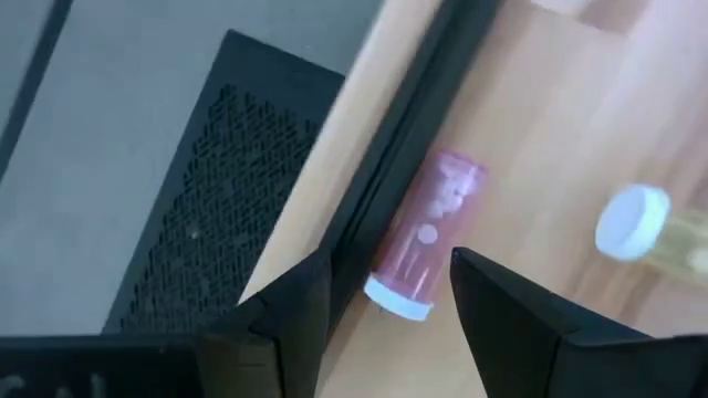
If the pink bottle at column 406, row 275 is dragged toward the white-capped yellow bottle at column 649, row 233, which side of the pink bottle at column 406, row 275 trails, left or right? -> left
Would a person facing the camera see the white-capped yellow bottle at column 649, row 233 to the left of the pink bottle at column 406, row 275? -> yes
